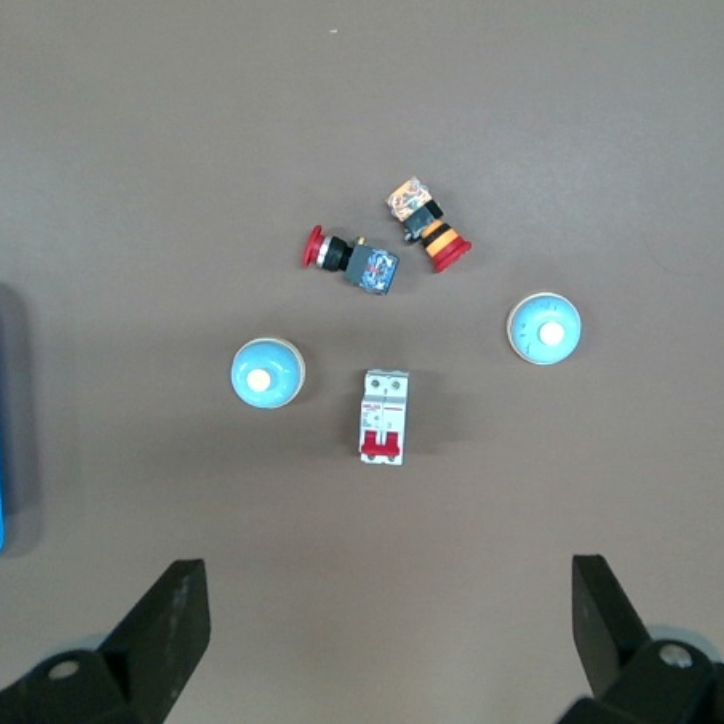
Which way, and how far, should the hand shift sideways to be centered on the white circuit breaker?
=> 0.9 in left
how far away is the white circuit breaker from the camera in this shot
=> ~20.5 in
